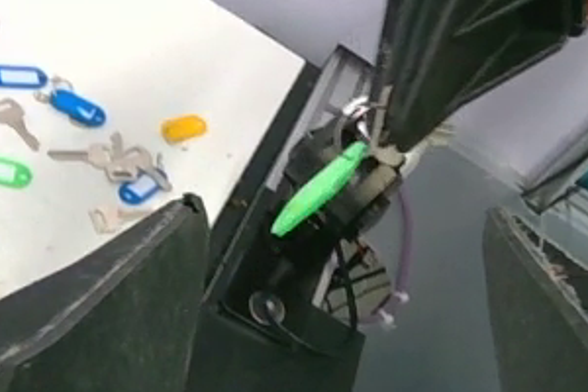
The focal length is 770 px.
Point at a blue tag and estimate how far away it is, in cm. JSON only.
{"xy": [67, 102], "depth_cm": 64.3}
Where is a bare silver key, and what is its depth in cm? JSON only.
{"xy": [6, 110], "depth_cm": 61.1}
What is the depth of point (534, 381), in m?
0.100
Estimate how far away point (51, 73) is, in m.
0.661
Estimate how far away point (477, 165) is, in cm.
90.9
